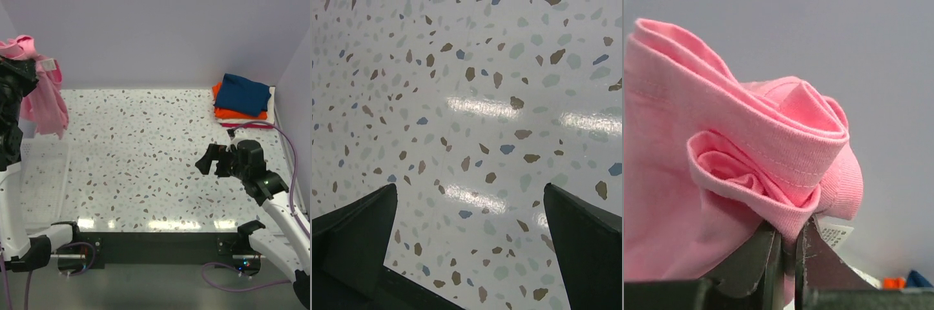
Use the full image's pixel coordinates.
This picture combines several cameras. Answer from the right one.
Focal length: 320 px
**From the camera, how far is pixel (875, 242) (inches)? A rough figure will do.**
Around 34 inches

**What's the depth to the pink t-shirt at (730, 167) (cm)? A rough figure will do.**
Around 12 centimeters

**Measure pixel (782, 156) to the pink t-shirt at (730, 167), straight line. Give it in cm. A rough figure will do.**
Around 2 centimeters

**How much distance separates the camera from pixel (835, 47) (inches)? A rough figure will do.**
Around 22 inches

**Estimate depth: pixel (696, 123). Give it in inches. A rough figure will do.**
Around 5 inches

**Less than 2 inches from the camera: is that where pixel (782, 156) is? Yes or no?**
No

